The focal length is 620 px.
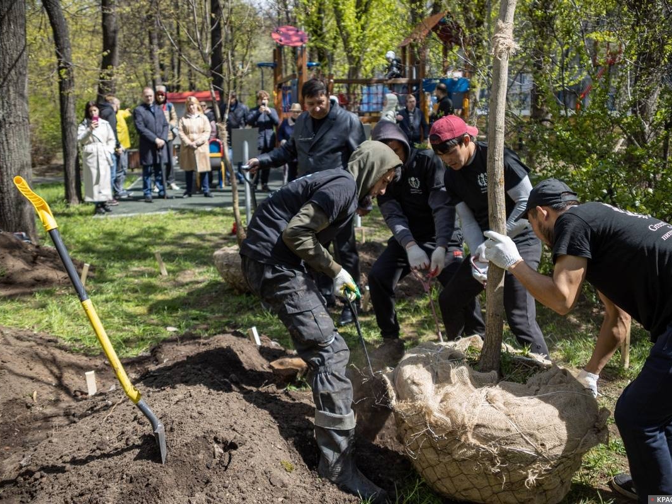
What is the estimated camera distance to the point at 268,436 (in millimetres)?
3162

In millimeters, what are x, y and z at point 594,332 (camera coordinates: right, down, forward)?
(2141, 669, 5117)

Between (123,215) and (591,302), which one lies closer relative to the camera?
(591,302)

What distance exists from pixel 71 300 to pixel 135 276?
3.33ft

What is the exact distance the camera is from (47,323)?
17.7 feet

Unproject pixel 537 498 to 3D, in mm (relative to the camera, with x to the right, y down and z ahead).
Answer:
(874, 1069, 2685)

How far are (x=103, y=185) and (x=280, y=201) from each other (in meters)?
7.94

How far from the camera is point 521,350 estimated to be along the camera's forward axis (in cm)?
338

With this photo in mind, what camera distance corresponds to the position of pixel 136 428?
3.16 meters

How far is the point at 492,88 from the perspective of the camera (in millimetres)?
2890

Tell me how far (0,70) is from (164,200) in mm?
4759

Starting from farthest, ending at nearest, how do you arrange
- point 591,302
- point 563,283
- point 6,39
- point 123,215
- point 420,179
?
point 123,215 → point 6,39 → point 591,302 → point 420,179 → point 563,283

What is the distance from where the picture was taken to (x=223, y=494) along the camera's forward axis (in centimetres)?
276

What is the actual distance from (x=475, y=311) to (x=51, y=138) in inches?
731

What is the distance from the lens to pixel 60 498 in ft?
9.03

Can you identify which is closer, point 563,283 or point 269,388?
point 563,283

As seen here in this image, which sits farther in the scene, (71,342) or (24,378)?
(71,342)

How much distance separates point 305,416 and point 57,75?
871 centimetres

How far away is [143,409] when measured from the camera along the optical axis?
2.92m

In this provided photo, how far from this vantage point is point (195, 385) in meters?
3.60

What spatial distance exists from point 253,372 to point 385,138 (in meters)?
1.90

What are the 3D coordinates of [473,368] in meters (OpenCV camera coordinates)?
(0.69, 0.59, 3.12)

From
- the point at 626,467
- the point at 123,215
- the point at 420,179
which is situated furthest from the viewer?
the point at 123,215
